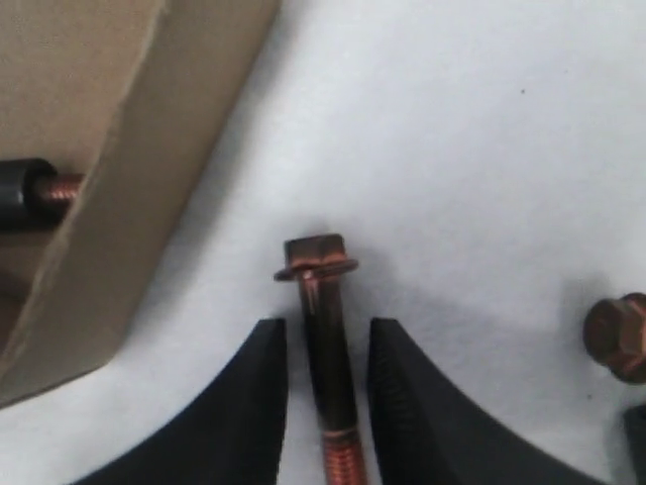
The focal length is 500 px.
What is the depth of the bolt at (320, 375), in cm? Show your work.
Actual size ≈ 5.2 cm
Endpoints: (315, 237), (324, 459)
Size in pixels = sqrt((324 - 315)^2 + (459 - 237)^2) = 222 px
Distance = focal length * actual size / size in pixels = 500 * 5.2 / 222 = 11.7 cm
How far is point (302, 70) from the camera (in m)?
0.134
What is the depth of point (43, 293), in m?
0.084
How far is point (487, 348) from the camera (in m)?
0.126
